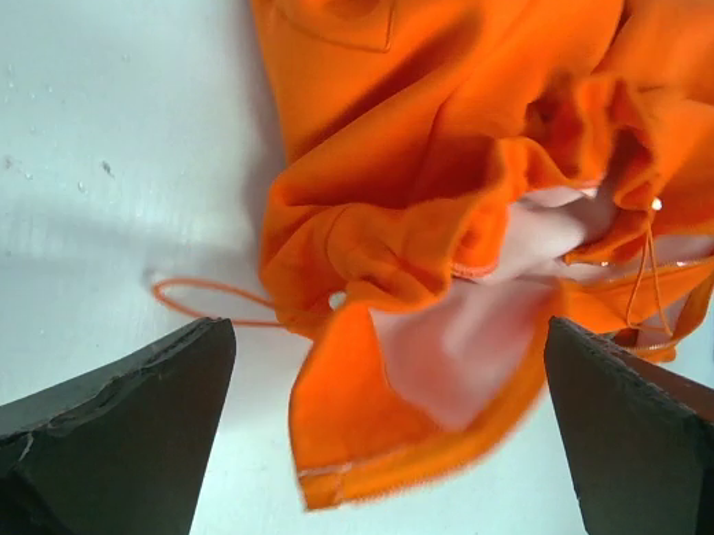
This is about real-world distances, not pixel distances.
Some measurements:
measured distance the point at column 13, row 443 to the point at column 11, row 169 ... 7.3 inches
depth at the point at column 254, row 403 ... 11.2 inches
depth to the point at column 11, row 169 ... 8.5 inches
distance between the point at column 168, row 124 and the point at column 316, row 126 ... 2.7 inches
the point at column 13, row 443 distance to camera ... 2.6 inches
